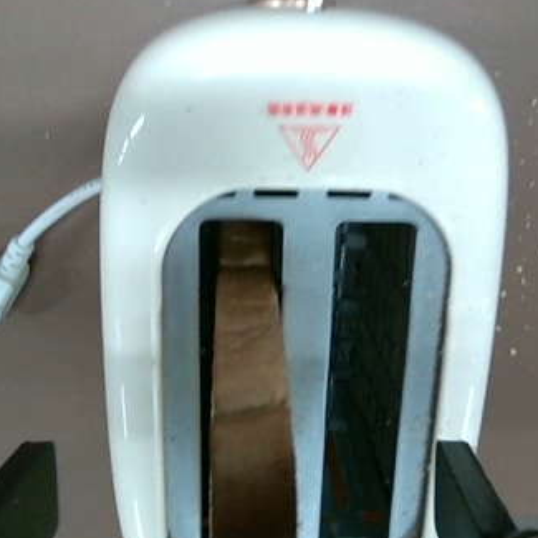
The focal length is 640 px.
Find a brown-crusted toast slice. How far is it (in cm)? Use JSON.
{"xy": [250, 422], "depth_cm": 14.8}
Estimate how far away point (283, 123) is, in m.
0.181
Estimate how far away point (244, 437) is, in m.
0.144
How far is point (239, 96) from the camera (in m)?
0.178
